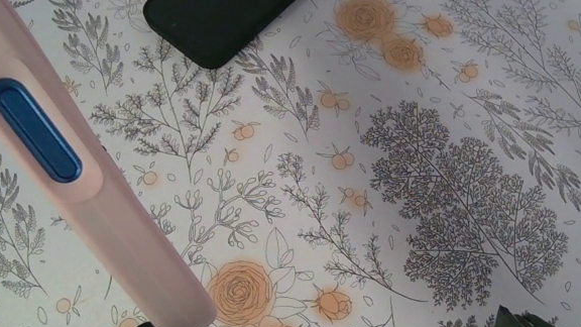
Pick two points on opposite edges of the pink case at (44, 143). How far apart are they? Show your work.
Actual size ≈ 1.2 cm
Edges: (20, 161), (83, 116)
Size in the image = √((83 - 20)² + (161 - 116)²) = 77 px
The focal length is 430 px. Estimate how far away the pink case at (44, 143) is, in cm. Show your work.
Depth = focal length · actual size / size in the image = 430 · 1.2 / 77 = 6.7 cm
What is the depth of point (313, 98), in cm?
30.5
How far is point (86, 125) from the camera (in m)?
0.08
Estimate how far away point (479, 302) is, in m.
0.26
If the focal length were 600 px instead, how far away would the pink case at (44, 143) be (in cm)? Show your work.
Depth = focal length · actual size / size in the image = 600 · 1.2 / 77 = 9.4 cm
